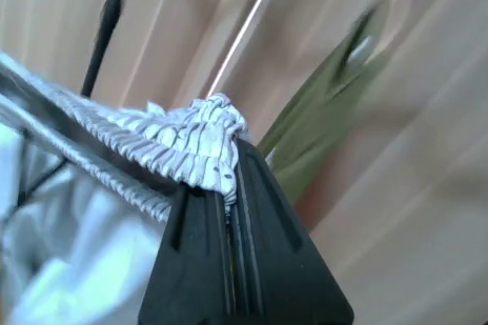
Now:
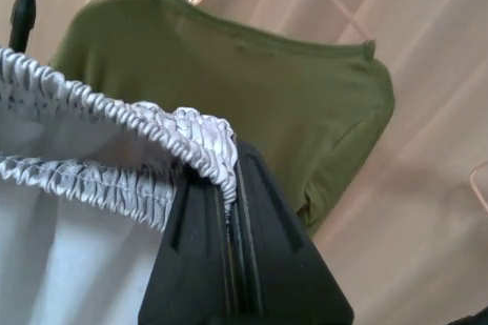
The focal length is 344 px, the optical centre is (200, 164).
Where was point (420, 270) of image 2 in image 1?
[474, 285]
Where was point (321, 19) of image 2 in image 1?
[390, 29]
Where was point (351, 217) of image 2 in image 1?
[404, 223]
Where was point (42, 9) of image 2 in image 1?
[126, 11]
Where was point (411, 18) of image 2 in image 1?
[484, 31]
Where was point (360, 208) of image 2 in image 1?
[414, 215]
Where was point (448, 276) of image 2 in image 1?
out of view
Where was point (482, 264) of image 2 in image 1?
out of view
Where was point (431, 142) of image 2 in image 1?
out of view
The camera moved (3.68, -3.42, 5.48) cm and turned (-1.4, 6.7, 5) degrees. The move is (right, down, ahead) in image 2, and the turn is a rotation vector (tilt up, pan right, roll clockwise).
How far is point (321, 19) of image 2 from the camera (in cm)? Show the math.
Same point in image 1: (390, 29)
Lens distortion: small
Without the rotation = (390, 29) rotated by (1.4, -6.7, -5) degrees = (330, 13)
Disparity in x = 330 - 321 = 9 px, too small to triangulate
Estimated depth ≈ 51.9 cm
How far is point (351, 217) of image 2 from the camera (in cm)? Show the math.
Same point in image 1: (404, 223)
Lens distortion: small
Without the rotation = (404, 223) rotated by (1.4, -6.7, -5) degrees = (356, 196)
Disparity in y = 196 - 217 = -21 px
Pixels from centre = 196 - 164 = 32 px
Depth = (focal length × move down - pixels from centre × move ahead) / disparity = (344 × (-3.42) - 32 × 5.48) / (-21) = (-1176.48 - 175.36) / (-21) = -1351.84 / (-21) = 64.4 cm
